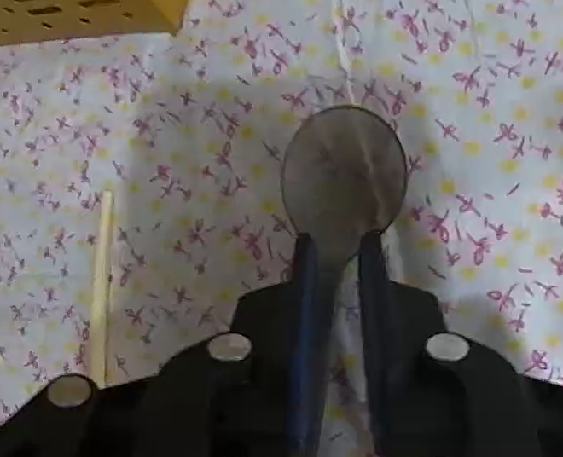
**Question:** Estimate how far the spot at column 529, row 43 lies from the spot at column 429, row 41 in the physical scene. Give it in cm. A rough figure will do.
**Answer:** 3 cm

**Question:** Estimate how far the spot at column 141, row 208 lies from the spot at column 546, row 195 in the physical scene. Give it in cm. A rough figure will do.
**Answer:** 13 cm

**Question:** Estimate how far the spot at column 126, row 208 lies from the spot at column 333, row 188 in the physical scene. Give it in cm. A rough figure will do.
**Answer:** 7 cm

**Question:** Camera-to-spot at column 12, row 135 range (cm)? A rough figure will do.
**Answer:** 20 cm

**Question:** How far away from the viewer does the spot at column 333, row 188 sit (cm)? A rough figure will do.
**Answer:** 15 cm

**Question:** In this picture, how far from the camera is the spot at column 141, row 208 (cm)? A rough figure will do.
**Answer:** 17 cm

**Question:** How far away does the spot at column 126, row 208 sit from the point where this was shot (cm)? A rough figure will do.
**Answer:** 17 cm

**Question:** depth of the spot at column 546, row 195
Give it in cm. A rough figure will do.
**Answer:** 13 cm

